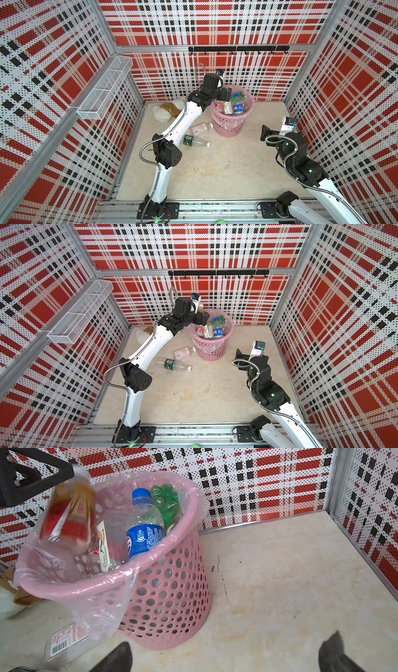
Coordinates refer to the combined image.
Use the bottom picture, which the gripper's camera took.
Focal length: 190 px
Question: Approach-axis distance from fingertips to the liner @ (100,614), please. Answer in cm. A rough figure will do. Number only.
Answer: 10

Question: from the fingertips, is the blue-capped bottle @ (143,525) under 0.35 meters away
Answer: Yes

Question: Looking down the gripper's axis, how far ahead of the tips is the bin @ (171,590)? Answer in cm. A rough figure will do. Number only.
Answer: 17

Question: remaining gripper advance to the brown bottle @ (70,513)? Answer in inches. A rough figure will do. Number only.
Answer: 8

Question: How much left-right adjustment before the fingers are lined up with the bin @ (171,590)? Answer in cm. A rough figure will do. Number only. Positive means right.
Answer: -8

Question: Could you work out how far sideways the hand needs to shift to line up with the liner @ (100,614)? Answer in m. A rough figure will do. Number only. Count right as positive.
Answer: -0.14

